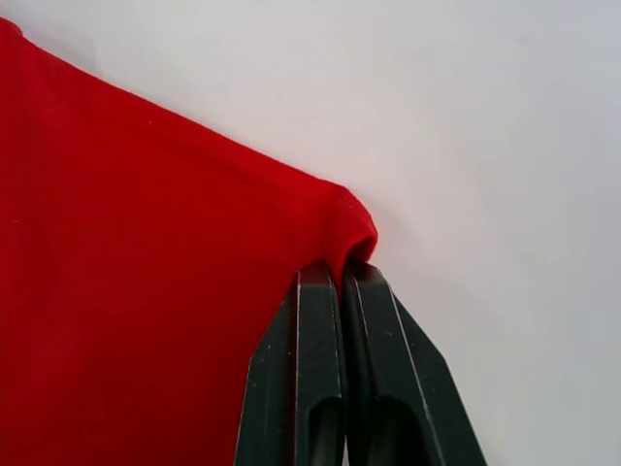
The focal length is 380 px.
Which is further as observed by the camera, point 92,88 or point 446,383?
point 92,88

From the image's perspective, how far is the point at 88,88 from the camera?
4.89 inches

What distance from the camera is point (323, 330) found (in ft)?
0.212

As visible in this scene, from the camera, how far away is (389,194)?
114mm

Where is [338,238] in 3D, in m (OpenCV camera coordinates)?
(0.007, 0.002, 0.093)

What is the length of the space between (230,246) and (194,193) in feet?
0.066

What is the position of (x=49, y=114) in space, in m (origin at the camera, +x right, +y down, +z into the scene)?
(-0.084, -0.037, 0.121)

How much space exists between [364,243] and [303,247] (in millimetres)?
21

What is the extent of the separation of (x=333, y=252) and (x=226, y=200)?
39 millimetres

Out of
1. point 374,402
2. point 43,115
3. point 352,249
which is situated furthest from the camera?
point 43,115

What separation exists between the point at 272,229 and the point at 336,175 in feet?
0.090

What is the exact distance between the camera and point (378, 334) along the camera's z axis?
6.4 cm

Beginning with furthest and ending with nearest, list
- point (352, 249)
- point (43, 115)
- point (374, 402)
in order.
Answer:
point (43, 115)
point (352, 249)
point (374, 402)

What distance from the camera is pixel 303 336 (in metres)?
0.064

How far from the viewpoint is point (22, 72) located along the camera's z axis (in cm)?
12.4

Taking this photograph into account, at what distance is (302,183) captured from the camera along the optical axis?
0.108 meters

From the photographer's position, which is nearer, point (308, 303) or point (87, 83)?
point (308, 303)

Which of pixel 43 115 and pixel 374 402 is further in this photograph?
pixel 43 115

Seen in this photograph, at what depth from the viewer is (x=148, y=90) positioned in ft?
0.428

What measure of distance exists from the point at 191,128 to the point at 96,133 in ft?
0.104

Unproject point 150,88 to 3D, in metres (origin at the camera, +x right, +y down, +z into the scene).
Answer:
(-0.055, -0.049, 0.130)

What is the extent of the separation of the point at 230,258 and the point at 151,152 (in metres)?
0.043

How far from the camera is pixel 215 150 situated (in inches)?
4.49
